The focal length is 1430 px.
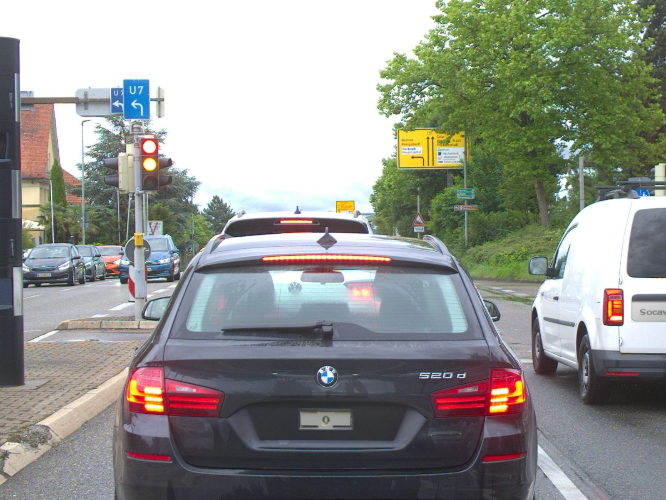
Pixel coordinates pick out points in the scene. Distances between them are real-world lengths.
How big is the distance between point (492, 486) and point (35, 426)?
213 inches

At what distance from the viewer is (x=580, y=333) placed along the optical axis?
1309 centimetres

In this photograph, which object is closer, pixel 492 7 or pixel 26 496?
pixel 26 496

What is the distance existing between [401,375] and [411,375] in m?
0.05

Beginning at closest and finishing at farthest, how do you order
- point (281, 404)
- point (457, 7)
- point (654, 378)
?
1. point (281, 404)
2. point (654, 378)
3. point (457, 7)

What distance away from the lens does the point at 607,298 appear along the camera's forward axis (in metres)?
12.0

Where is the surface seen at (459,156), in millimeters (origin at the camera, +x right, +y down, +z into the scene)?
(6240, -4556, 70272)

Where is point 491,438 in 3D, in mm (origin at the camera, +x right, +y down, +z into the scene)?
(608, 719, 5475)

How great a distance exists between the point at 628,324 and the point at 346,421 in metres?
7.38

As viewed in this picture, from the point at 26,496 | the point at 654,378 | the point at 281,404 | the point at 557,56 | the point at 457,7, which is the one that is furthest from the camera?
the point at 457,7

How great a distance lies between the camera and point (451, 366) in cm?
545

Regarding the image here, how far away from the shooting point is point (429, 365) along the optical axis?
17.9 ft

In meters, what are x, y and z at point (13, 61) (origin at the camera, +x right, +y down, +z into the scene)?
(-2.77, -1.62, 12.38)

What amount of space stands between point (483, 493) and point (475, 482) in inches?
2.4

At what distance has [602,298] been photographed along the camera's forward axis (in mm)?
12202

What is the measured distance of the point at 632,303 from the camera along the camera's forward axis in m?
11.7

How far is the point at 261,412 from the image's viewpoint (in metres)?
5.41

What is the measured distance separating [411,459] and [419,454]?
90mm

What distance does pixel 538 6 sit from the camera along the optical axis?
53.5 meters

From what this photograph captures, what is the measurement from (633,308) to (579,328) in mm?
1553

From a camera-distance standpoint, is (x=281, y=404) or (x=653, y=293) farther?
(x=653, y=293)

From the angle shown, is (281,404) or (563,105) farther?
(563,105)

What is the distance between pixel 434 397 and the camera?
5.57 m
